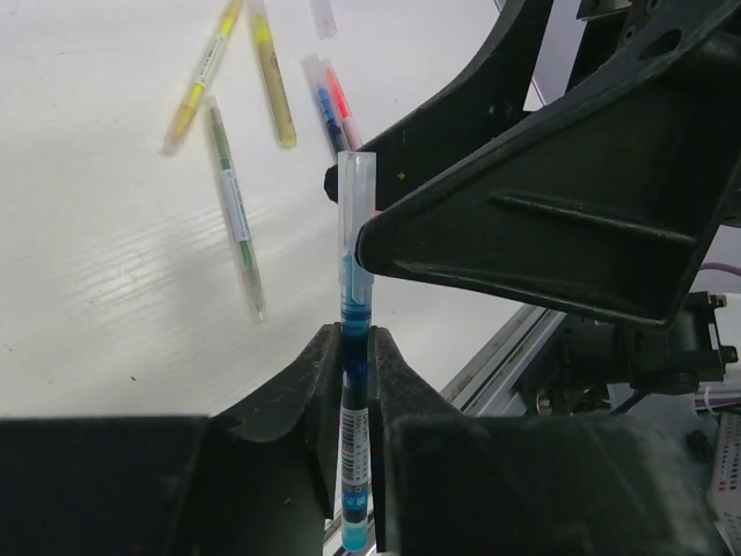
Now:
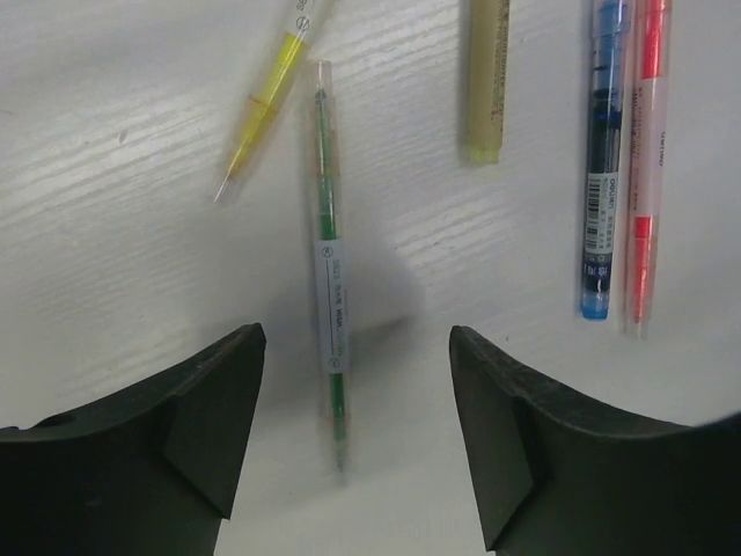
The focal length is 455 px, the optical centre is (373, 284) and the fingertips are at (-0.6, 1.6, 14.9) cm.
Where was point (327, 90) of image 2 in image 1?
[216, 107]
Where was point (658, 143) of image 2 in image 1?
[358, 140]
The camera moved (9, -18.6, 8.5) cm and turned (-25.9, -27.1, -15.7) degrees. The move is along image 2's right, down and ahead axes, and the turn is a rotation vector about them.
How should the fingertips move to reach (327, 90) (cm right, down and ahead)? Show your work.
Same point in image 1: (216, 107)
Lens distortion: small
Without the rotation = (216, 107) rotated by (25.9, 27.1, 15.7) degrees = (531, -216)
Parallax in y = -216 − 90 = -306 px
Pixels from centre = -216 − 284 = -500 px
Depth = (focal length × move down − pixels from centre × move ahead) / parallax = (455 × (-18.6) − (-500) × 8.5) / (-306) = (-8463 − (-4250)) / (-306) = -4213 / (-306) = 13.8 cm
Right of the camera = (x − centre x) × depth / focal length = (327 − 373) × 13.8 / 455 = -1.4 cm
Down from the camera = (y − centre y) × depth / focal length = (90 − 284) × 13.8 / 455 = -5.9 cm
From the fingertips = (right, down, depth) − fingertips = (-1.4, -5.9, 13.8) − (-0.6, 1.6, 14.9) = (-0.8, -7.5, -1.1) cm
Would the fingertips close on that exact spot? no
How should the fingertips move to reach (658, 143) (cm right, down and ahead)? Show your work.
Same point in image 1: (358, 140)
Lens distortion: small
Without the rotation = (358, 140) rotated by (25.9, 27.1, 15.7) degrees = (728, -159)
Parallax in y = -159 − 143 = -302 px
Pixels from centre = -159 − 284 = -443 px
Depth = (focal length × move down − pixels from centre × move ahead) / parallax = (455 × (-18.6) − (-443) × 8.5) / (-302) = (-8463 − (-3765.5)) / (-302) = -4697.5 / (-302) = 15.6 cm
Right of the camera = (x − centre x) × depth / focal length = (658 − 373) × 15.6 / 455 = 9.8 cm
Down from the camera = (y − centre y) × depth / focal length = (143 − 284) × 15.6 / 455 = -4.8 cm
From the fingertips = (right, down, depth) − fingertips = (9.8, -4.8, 15.6) − (-0.6, 1.6, 14.9) = (10.4, -6.4, 0.7) cm
Would the fingertips close on that exact spot? no
